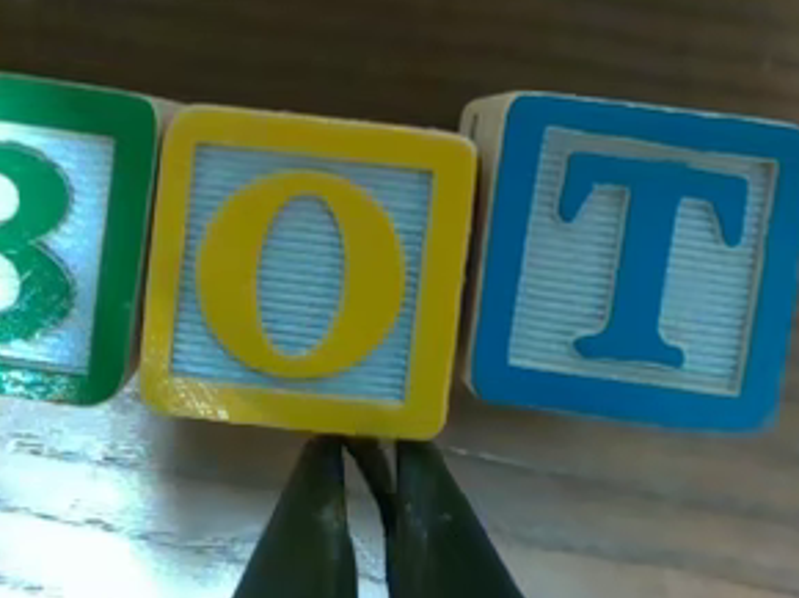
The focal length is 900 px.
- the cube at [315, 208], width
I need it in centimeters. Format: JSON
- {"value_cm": 3.0}
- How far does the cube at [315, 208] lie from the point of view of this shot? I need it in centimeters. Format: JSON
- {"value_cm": 8.4}
